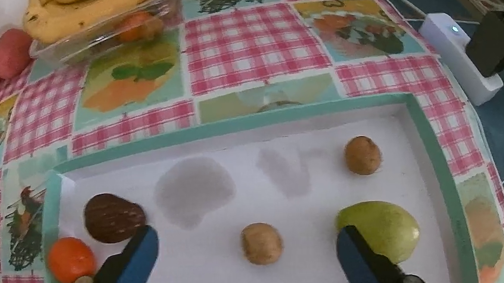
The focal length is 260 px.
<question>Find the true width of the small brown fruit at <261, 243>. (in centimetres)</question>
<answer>2.4 cm.</answer>
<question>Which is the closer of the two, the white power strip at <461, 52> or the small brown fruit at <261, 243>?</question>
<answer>The small brown fruit.</answer>
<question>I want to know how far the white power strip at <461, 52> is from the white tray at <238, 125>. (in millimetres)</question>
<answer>245 mm.</answer>
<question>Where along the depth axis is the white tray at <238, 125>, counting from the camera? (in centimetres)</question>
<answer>17.4 cm.</answer>
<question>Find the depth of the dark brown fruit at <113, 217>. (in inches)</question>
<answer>6.0 in.</answer>
